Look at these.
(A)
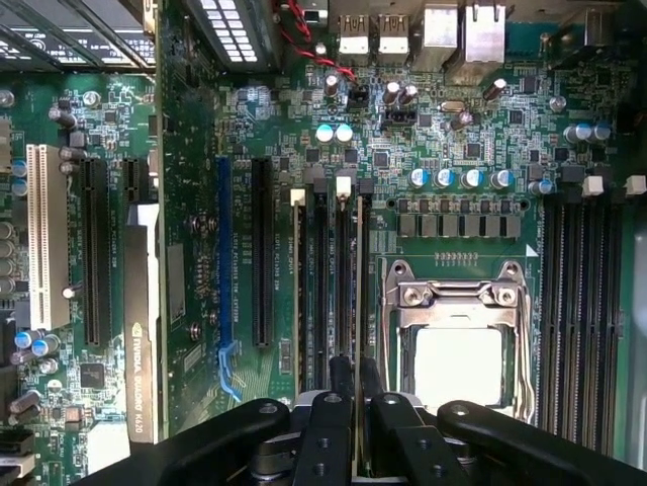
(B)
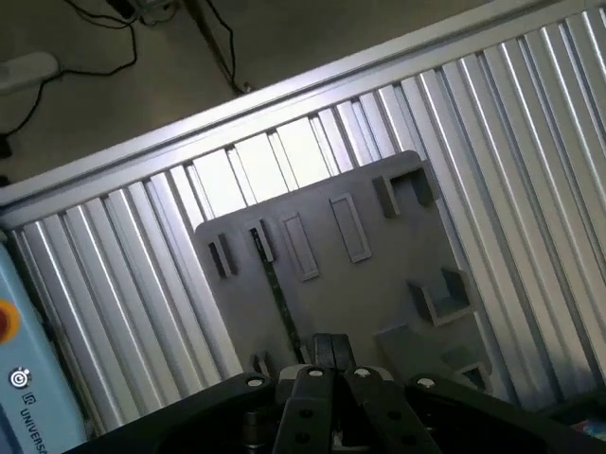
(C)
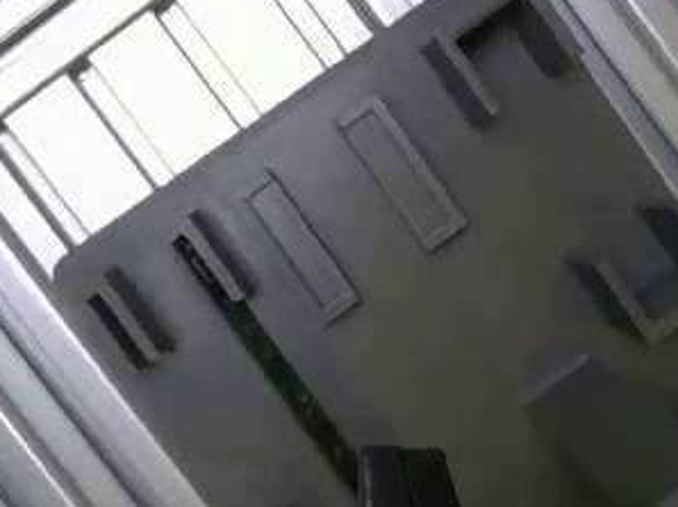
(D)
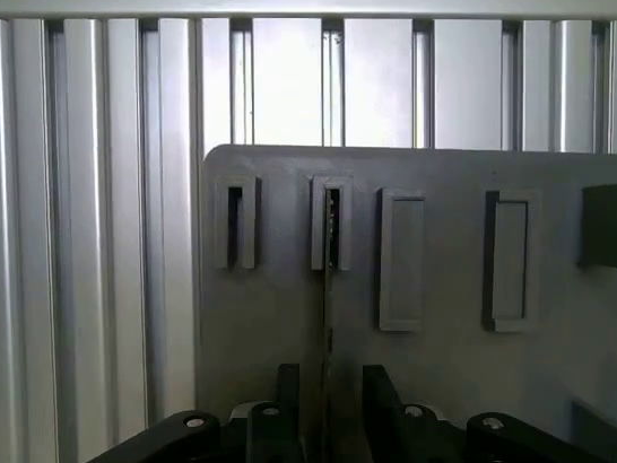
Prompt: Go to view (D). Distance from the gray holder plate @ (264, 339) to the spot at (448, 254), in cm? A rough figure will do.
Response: 9cm.

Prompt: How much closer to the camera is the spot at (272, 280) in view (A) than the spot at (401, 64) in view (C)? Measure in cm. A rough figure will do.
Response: 13cm.

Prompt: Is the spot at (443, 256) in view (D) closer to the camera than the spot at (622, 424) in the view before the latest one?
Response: Yes.

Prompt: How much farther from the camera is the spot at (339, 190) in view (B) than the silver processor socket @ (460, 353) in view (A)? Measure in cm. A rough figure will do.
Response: 13cm.

